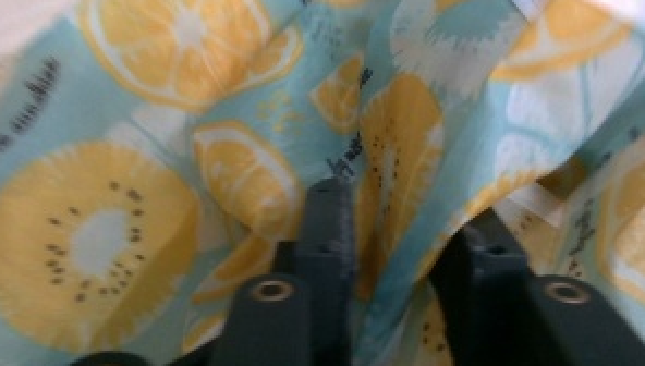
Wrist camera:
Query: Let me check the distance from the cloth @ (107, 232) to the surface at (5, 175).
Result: About 0.023 meters.
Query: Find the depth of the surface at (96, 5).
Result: About 0.118 meters.
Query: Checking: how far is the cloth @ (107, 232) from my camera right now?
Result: About 0.112 meters.
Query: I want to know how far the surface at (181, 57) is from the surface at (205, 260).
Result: About 0.055 meters.
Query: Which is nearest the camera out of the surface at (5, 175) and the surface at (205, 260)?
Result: The surface at (5, 175).
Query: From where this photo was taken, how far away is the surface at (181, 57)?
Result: About 0.131 meters.
